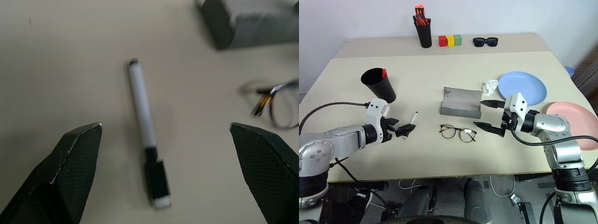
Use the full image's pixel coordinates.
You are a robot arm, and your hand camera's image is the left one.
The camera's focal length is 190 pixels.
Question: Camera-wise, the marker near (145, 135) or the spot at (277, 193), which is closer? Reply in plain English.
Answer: Between the marker near (145, 135) and the spot at (277, 193), the one more in the foreground is the spot at (277, 193).

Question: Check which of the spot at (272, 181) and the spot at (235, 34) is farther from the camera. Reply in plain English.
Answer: As for the spot at (272, 181) and the spot at (235, 34), the farther away is the spot at (235, 34).

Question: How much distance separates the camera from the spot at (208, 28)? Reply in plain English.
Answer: The estimated depth of the spot at (208, 28) from the camera is 19.3cm.

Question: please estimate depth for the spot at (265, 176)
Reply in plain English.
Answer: The camera sees the spot at (265, 176) at a depth of 7.2cm.

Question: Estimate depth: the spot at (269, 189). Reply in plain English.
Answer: The depth at the spot at (269, 189) is 6.9cm.

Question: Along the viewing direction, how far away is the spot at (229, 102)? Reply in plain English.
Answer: The camera is separated from the spot at (229, 102) by 16.8cm.

